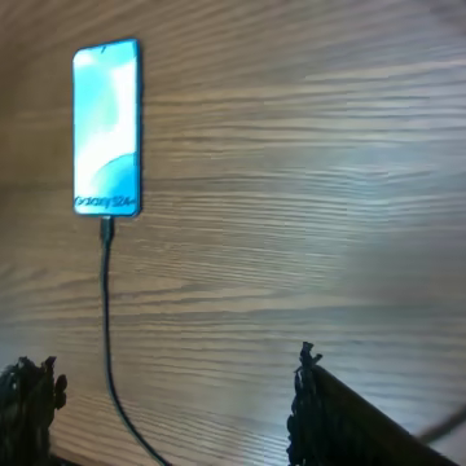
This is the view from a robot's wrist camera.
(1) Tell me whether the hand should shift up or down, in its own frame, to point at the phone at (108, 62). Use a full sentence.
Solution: In the gripper's own frame, the vertical direction toward the phone at (108, 62) is up.
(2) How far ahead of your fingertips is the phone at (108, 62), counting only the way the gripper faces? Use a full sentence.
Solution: Moving straight along its axis, the tool tip reaches the level of the phone at (108, 62) after 33.9 centimeters.
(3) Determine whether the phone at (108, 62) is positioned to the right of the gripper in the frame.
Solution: No
